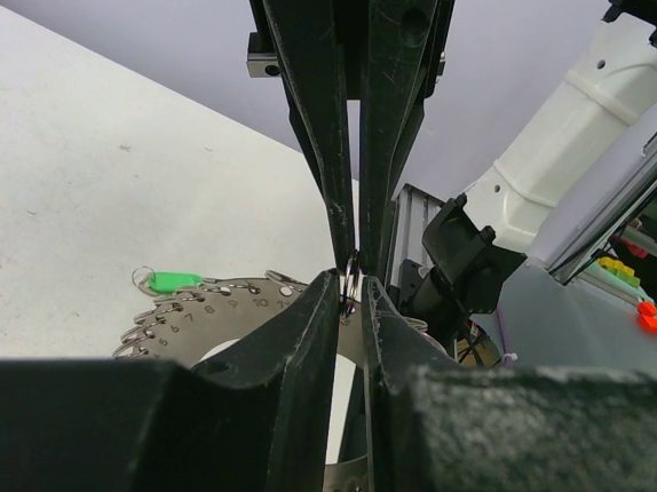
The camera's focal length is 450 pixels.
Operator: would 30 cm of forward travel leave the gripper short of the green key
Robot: no
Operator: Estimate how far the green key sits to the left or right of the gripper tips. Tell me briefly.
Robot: Around 16.8 cm to the left.
